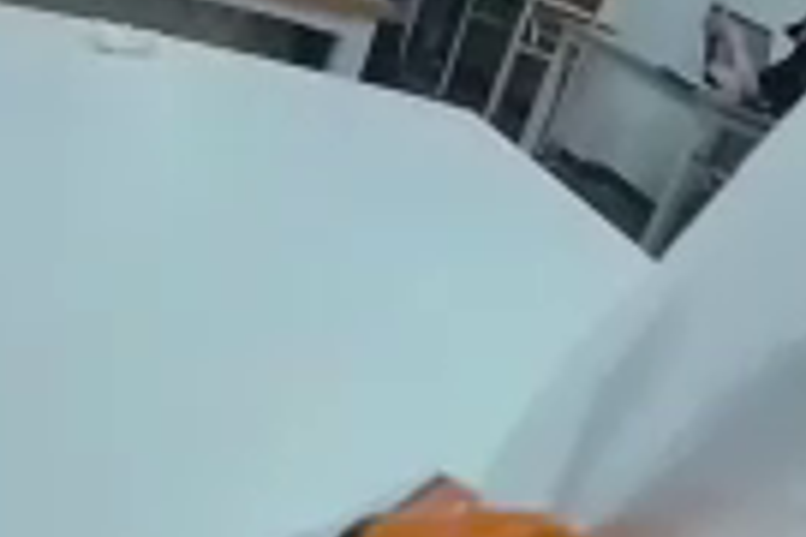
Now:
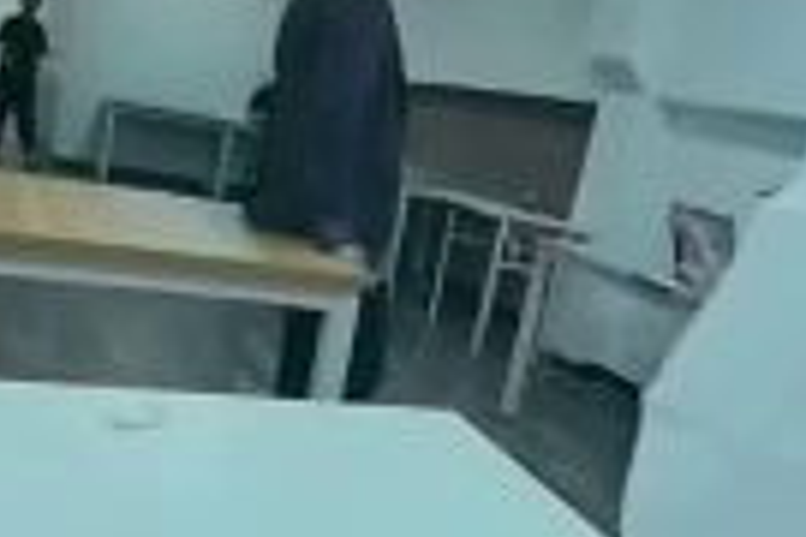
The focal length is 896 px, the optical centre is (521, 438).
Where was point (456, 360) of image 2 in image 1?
hidden
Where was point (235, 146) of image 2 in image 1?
out of view
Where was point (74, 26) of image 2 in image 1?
out of view
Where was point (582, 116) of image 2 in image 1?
out of view
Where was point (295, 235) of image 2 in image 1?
out of view
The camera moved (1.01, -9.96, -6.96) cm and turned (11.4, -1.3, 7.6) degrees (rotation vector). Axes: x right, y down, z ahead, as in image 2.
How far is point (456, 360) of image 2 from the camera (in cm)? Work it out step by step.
In image 1: hidden, so can't triangulate
Depth by eye ~ 387.3 cm
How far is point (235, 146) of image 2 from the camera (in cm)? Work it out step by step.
In image 1: out of view, so can't triangulate
Depth by eye ~ 458.1 cm
